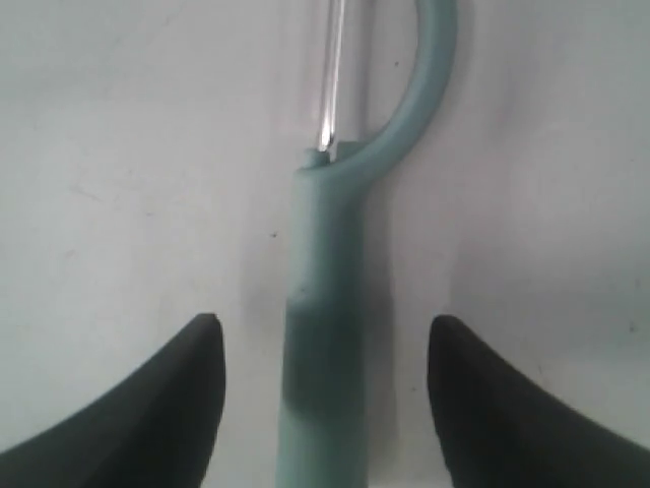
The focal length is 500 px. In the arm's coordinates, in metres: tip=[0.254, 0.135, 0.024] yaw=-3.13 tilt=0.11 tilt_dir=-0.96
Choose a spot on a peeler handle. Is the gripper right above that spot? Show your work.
Peeler handle: pixel (327, 336)
Going straight down, the gripper lands at: (321, 354)
Offset right in the image ≈ 0.001 m
Offset up in the image ≈ 0.006 m
Image right, in the arm's axes = (cos(yaw), sin(yaw)) = (cos(-3.13), sin(-3.13)) = (-1.000, -0.012)
Image up, in the arm's axes = (-sin(yaw), cos(yaw)) = (0.012, -1.000)
Move = offset right × image right + offset up × image up = 0.001 × (-1.000, -0.012) + 0.006 × (0.012, -1.000) = (-0.001, -0.006) m
New position = tip + move = (0.254, 0.135) + (-0.001, -0.006) = (0.253, 0.129) m
Length of the move = √((-0.001)² + (-0.006)²) = 0.006 m
Lined up (within 0.02 m)? 0.006 < 0.02, so yes
